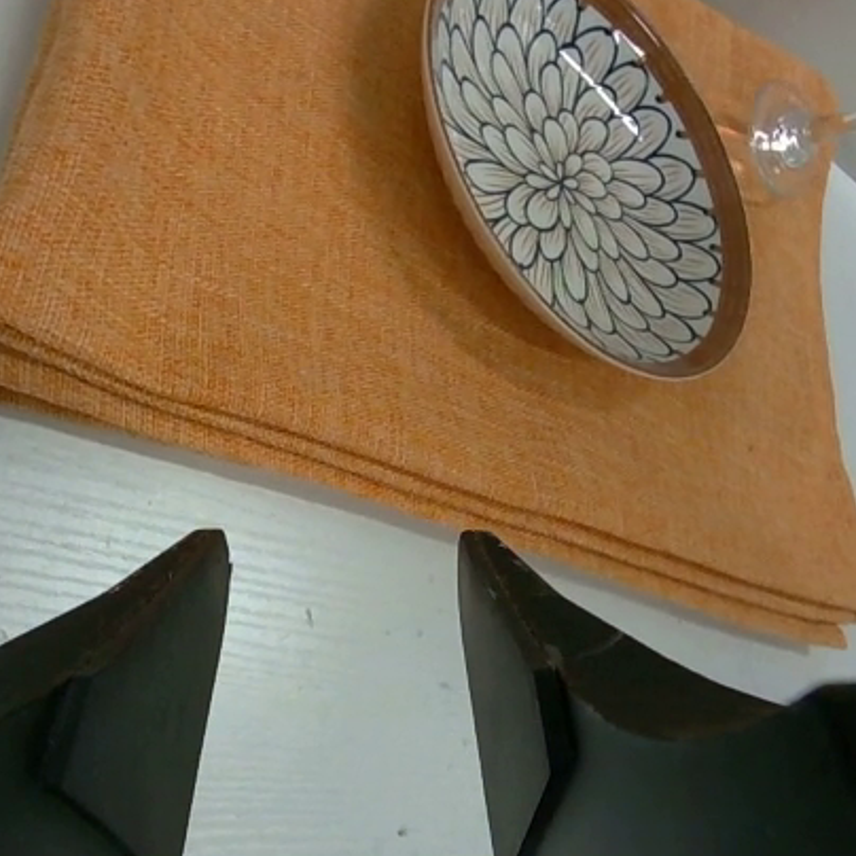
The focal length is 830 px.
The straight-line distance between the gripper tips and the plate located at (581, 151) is 30.5 cm.
